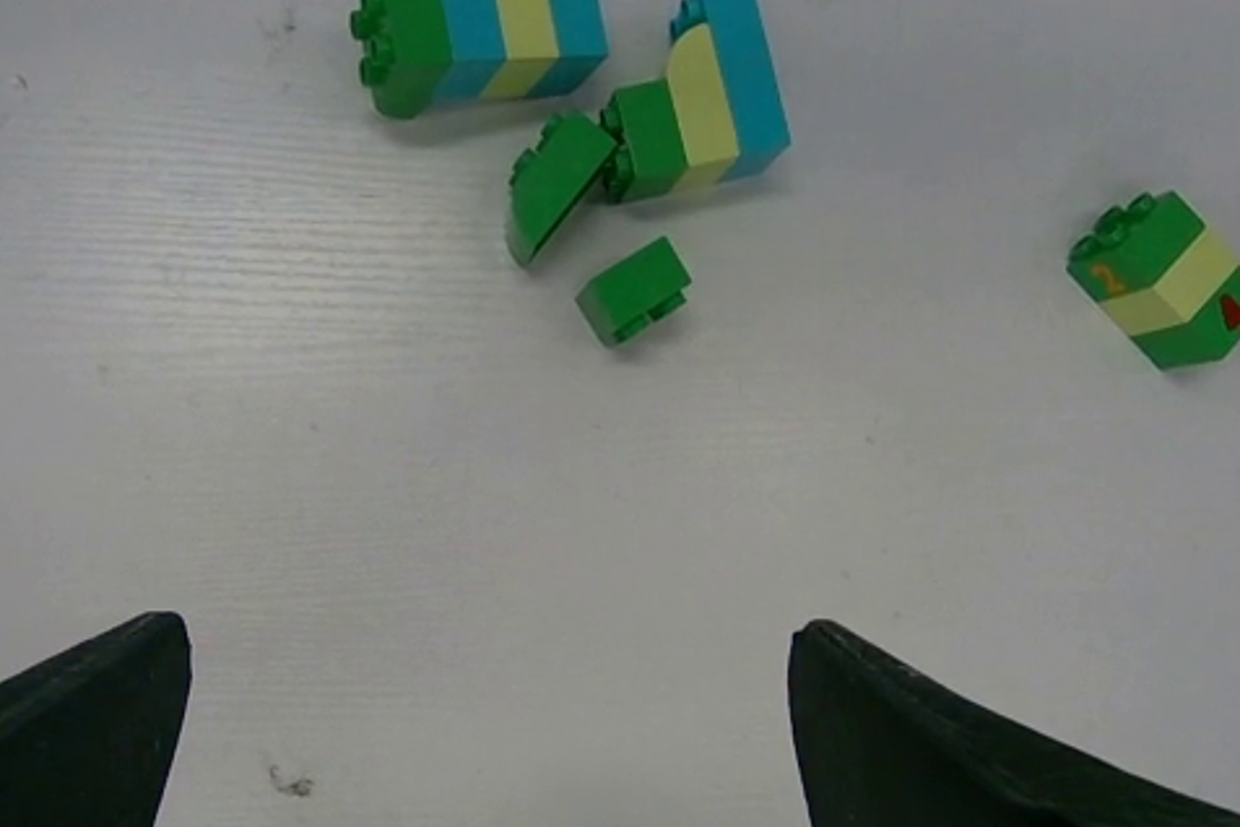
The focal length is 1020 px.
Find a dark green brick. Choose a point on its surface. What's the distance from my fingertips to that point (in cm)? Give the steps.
Where the fingertips would meet: pixel (479, 639), depth ≈ 14.9 cm
Dark green brick: pixel (399, 24), depth ≈ 31.8 cm
Forward = object depth - fingertip depth = 31.8 - 14.9 = 16.9 cm
Right of the fingertips ≈ -3.2 cm
Down from the fingertips ≈ -17.4 cm
Total distance = √(forward² + right² + down²) = √(16.9² + (-3.2)² + (-17.4)²) = 24.5 cm
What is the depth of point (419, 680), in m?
0.371
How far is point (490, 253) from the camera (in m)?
0.371
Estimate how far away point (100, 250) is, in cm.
35.7
